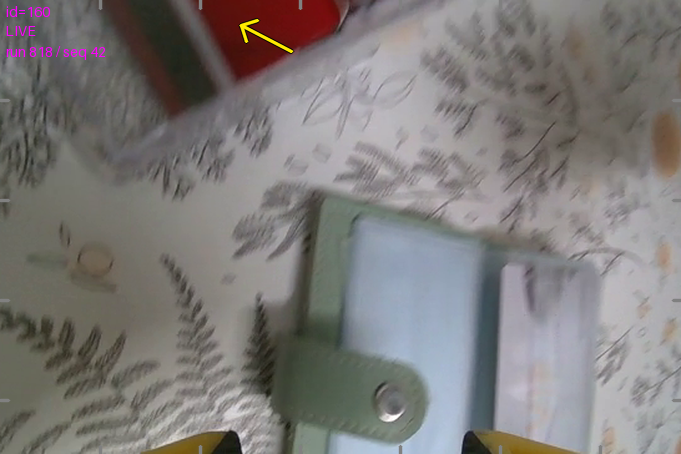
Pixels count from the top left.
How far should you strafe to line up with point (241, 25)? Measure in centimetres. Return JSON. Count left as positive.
{"left_cm": 2.1}
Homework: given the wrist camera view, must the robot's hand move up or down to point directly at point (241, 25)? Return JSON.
{"result": "up"}
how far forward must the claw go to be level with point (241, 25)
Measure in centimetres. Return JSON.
{"result_cm": 2.9}
